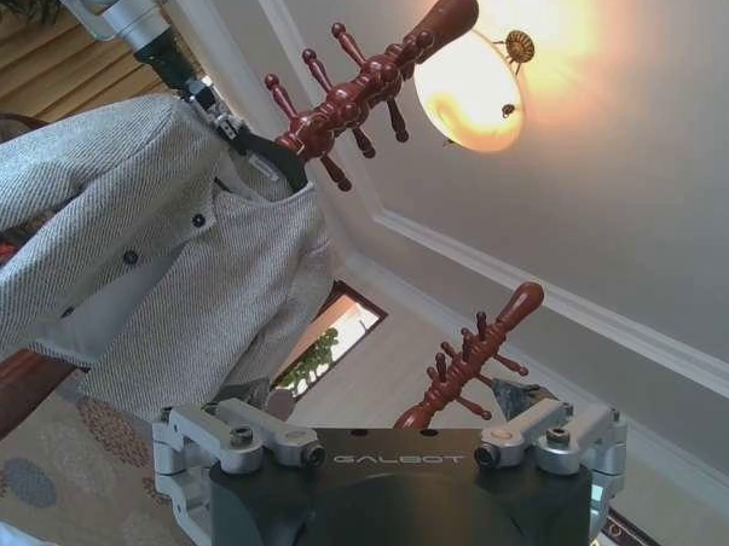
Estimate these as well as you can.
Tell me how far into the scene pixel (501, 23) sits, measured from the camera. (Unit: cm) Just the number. 205.1
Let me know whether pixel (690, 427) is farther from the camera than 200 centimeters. Yep
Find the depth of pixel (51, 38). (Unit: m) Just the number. 3.928
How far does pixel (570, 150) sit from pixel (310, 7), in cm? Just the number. 193.4
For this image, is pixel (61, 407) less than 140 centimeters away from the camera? Nope
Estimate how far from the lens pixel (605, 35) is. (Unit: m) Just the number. 1.747
